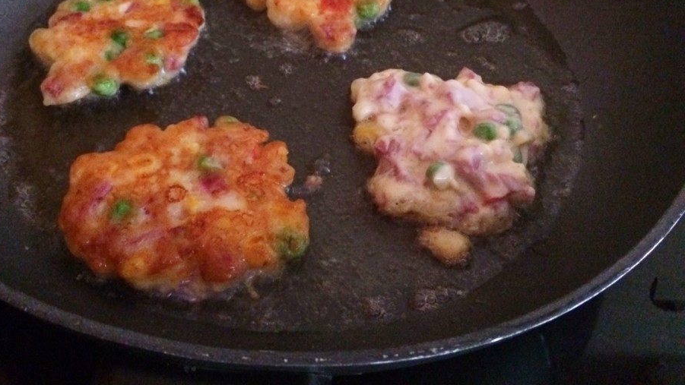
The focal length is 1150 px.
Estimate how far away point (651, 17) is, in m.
0.426
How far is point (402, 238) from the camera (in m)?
0.385
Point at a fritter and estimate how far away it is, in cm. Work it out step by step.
Pixel: (187, 209)
Edges: (61, 212), (303, 204)
Span in pixels = sqrt((303 - 61)^2 + (212 - 204)^2) = 242 px
Real span: about 8.0 cm
Distance = focal length * real span / span in pixels = 1150 * 8.0 / 242 = 38.0 cm
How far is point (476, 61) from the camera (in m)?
0.438
